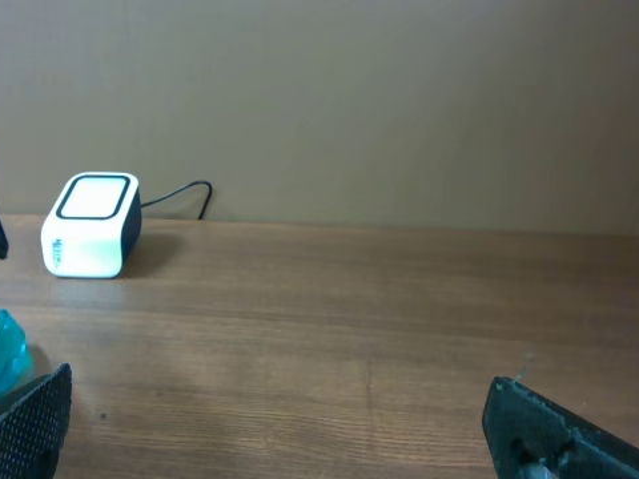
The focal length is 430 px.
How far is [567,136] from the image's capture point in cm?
60.2

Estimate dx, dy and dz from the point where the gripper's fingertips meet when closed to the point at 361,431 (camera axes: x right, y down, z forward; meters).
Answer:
(0.039, 0.103, 0.218)

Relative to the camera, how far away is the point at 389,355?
1.270 feet

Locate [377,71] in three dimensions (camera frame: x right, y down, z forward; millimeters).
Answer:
(72, -213, 555)

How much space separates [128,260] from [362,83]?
369 millimetres

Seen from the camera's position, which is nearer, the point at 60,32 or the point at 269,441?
the point at 269,441

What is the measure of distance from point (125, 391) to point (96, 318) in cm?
10.9

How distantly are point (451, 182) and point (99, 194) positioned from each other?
1.529ft

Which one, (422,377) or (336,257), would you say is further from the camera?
(336,257)

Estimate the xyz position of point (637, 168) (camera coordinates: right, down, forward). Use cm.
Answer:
(42.7, -9.7, 62.5)

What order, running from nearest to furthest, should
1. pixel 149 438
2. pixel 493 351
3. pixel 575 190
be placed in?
pixel 149 438
pixel 493 351
pixel 575 190

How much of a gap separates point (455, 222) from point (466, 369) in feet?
1.027

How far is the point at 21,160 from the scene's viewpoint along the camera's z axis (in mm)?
582

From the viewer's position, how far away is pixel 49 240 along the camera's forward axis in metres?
0.443

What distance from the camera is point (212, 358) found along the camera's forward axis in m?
0.366

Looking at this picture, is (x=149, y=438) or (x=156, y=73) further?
(x=156, y=73)

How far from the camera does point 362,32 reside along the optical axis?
0.534 metres

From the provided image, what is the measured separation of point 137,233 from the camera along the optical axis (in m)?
0.531

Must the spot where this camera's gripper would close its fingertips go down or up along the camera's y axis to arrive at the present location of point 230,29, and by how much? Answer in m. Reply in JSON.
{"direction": "up", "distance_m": 0.294}

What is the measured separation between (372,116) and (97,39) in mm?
367

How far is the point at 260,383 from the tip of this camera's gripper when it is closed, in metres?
0.265

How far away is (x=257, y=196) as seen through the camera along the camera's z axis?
0.621 meters

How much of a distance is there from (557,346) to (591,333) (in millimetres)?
49

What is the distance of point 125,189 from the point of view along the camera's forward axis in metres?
0.497

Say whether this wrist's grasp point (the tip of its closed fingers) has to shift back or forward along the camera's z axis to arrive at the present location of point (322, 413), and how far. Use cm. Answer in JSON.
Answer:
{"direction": "forward", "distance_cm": 22.9}

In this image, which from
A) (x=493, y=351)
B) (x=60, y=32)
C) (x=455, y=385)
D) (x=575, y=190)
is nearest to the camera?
(x=455, y=385)

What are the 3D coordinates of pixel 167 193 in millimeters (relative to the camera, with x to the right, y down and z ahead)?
(-224, -67, 614)
